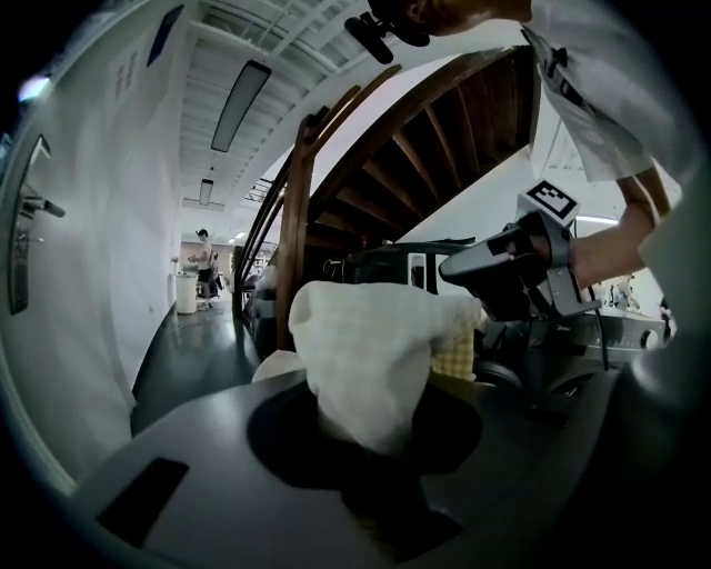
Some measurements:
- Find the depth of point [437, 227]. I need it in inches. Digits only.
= 70.8
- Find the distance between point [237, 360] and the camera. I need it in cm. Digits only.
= 134.4
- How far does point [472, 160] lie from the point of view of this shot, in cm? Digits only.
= 120.1
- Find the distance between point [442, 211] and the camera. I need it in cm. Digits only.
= 175.1
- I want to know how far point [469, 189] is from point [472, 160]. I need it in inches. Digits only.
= 16.0
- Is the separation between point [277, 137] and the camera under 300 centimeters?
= Yep.
